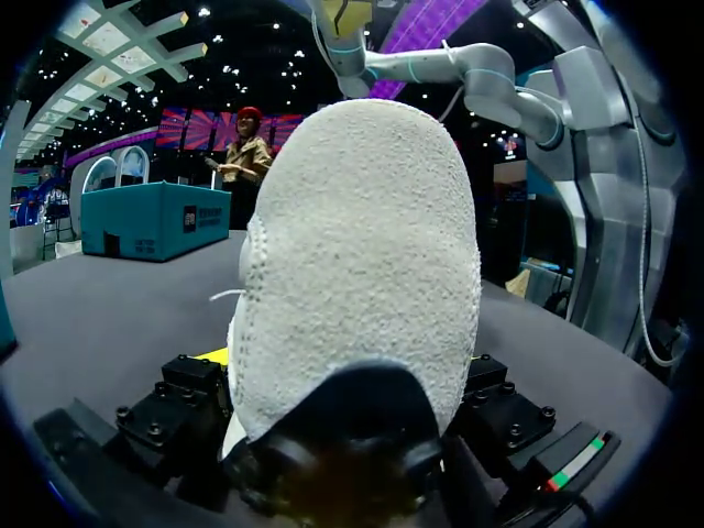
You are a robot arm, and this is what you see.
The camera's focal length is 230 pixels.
how far away is the surface at x=487, y=343 from the camera in this shot
Answer: Approx. 17.8 centimeters.
how far away is the surface at x=155, y=360 from the camera in this shot
Answer: Approx. 10.8 centimeters.
how far away is the surface at x=476, y=111 from the camera in this shot
Answer: Approx. 36.8 centimeters.
